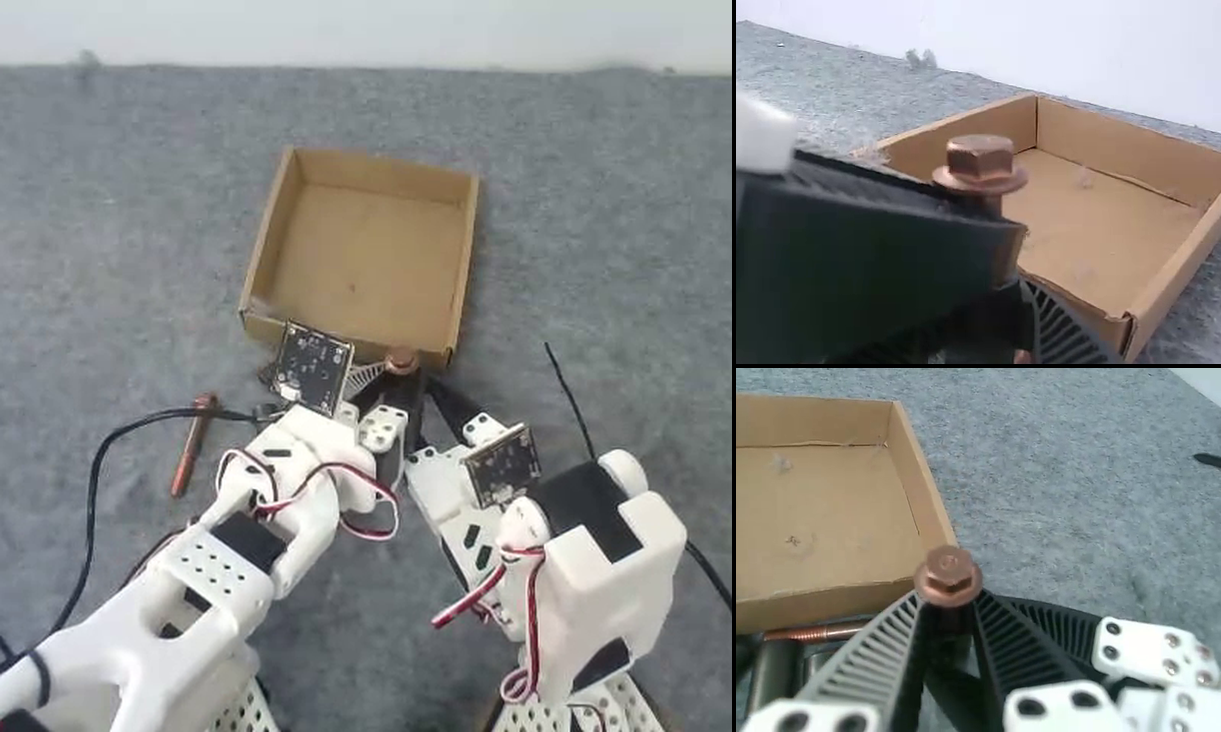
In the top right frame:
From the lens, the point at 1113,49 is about 17 in away.
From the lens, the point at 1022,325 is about 4 in away.
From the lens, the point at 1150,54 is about 16 in away.
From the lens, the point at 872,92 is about 19 in away.
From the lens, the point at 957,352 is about 5 in away.
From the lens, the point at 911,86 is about 20 in away.
